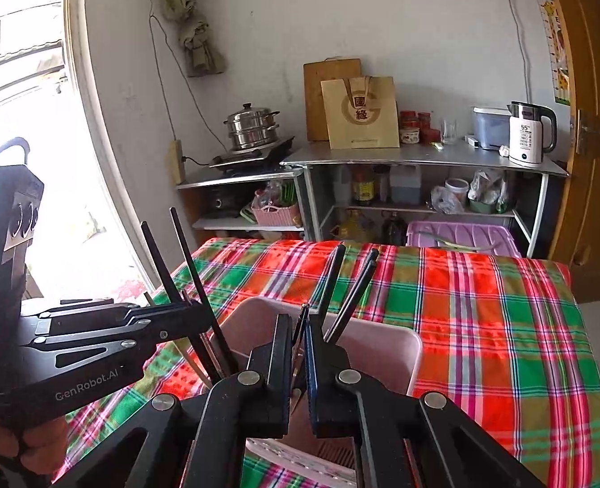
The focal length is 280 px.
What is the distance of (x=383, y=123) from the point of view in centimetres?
105.6

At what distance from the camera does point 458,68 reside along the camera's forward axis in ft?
3.19

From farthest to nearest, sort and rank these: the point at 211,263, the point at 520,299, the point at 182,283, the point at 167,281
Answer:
the point at 211,263 > the point at 182,283 > the point at 520,299 > the point at 167,281

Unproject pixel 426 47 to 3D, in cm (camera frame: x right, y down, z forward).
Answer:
(61.6, -96.2, 97.9)

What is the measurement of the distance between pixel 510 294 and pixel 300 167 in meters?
0.92

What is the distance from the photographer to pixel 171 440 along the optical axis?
0.165 feet

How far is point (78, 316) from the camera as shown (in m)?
0.12

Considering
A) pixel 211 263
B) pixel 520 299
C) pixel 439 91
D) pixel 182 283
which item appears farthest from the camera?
pixel 439 91

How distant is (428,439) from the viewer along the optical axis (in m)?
0.05

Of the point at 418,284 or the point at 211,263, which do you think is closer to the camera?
the point at 418,284

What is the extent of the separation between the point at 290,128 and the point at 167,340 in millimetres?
1505

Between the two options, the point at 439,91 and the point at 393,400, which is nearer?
the point at 393,400

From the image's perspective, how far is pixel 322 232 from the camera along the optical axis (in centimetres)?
130.4

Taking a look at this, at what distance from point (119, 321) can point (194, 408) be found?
114 mm

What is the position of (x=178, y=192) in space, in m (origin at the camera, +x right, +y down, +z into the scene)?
(-0.658, -0.287, 1.383)

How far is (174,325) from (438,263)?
418 mm

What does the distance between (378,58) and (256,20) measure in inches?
28.28

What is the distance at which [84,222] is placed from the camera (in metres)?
2.96

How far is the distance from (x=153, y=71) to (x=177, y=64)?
178 millimetres

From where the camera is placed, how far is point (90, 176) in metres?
1.09

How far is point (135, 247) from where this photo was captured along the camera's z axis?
1257mm

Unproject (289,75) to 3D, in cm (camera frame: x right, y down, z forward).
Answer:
(-5.2, -92.2, 130.8)

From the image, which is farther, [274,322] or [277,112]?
[277,112]
